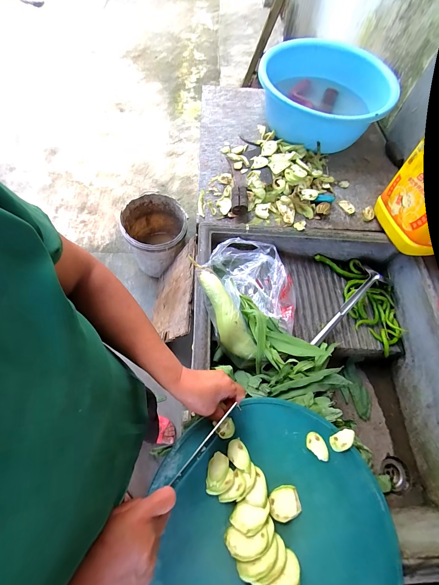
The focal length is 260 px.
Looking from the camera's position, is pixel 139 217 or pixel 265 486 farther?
pixel 139 217

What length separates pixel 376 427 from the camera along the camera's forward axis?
60.4cm

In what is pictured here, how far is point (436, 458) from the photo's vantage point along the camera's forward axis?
0.531 m

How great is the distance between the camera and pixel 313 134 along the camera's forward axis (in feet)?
2.582

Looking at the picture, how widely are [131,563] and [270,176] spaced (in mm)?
748

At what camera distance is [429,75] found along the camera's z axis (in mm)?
687

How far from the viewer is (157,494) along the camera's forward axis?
0.280 m

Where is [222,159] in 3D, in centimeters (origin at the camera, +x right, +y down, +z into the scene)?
(0.8, -38.4, 74.1)

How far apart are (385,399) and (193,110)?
2409 mm

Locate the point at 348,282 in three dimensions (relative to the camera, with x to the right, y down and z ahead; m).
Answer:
(0.334, -0.025, 0.662)

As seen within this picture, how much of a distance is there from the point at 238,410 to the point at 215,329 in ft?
0.482

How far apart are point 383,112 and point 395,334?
565 millimetres

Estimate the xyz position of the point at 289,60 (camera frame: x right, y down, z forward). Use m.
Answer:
(0.215, -0.711, 0.785)

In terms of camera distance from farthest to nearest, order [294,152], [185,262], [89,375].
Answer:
1. [185,262]
2. [294,152]
3. [89,375]

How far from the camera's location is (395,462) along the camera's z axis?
59.8 centimetres

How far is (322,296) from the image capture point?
2.077 ft

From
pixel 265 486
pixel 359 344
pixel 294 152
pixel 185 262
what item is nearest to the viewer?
pixel 265 486

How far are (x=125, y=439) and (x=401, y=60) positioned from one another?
122.4 centimetres

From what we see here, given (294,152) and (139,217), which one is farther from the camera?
(139,217)

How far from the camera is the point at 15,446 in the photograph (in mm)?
158

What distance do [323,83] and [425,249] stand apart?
0.671 meters

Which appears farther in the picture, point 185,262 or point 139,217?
point 139,217

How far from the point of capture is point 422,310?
0.591m
